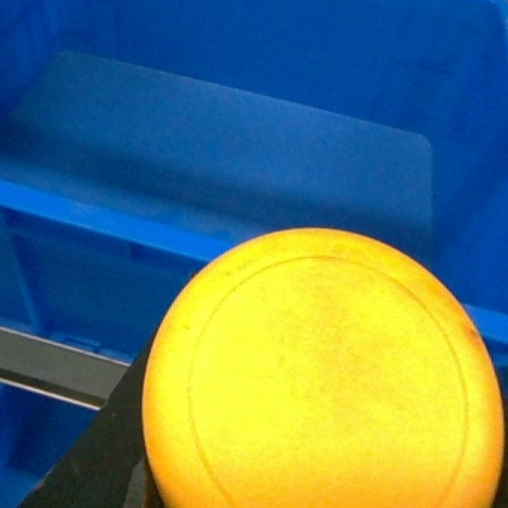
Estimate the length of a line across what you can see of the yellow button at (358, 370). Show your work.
Actual size ~ 4.0 cm
Edge pixels: (147, 370), (492, 370)
Size in pixels = 492 - 147 = 345 px
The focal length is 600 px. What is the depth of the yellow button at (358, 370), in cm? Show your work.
Distance = focal length * actual size / size in pixels = 600 * 4.0 / 345 = 7.0 cm
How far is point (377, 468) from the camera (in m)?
0.062
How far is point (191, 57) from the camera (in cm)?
59.1
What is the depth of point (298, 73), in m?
0.573
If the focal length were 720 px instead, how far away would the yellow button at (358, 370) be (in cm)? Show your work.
Distance = focal length * actual size / size in pixels = 720 * 4.0 / 345 = 8.3 cm
